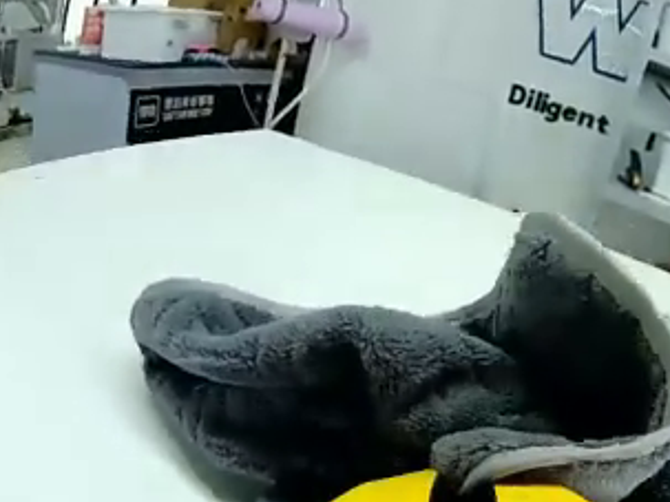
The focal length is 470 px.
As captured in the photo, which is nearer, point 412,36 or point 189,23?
point 189,23

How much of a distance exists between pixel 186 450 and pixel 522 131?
254.0cm

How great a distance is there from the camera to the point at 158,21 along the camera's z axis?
1768 mm

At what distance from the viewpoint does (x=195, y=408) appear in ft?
0.677

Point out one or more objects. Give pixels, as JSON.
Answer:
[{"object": "towel", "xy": [414, 390]}]

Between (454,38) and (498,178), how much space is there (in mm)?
849

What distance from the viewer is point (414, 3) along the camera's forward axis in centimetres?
236.9

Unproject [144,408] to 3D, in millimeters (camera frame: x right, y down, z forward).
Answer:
(-116, 88, 246)

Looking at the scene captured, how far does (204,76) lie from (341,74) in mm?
864

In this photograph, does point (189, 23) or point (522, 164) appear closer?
point (189, 23)

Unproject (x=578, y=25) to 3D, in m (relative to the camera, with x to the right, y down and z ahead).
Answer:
(1.259, -1.267, 2.075)

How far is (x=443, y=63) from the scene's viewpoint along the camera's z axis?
2.420 m

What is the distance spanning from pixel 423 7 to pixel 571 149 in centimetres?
117.8

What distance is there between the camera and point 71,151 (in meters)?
2.124

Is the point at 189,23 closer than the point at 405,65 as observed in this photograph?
Yes

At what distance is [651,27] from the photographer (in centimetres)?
134.4

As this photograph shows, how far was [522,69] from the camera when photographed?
7.500 feet

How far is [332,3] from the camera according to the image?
7.290ft
